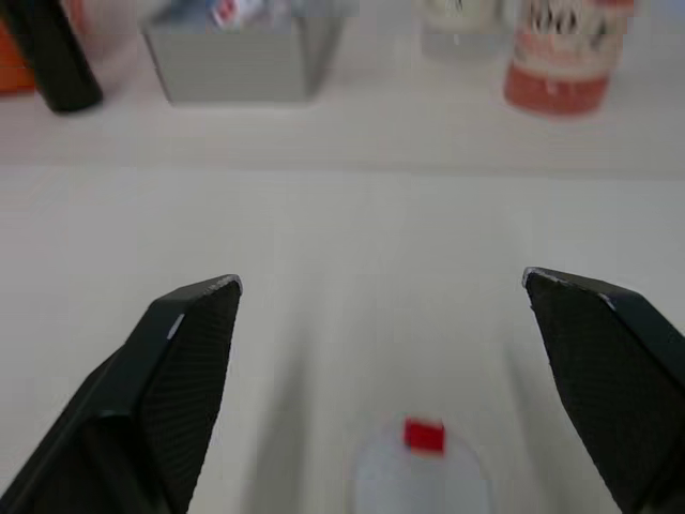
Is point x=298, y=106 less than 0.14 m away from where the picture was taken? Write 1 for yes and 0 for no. 0
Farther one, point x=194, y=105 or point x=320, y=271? point x=194, y=105
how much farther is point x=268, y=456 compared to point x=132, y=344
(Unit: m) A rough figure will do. 0.06 m
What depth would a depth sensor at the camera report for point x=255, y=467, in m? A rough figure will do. 0.12 m
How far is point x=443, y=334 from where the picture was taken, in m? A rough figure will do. 0.15 m
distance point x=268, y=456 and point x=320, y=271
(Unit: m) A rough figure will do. 0.08 m
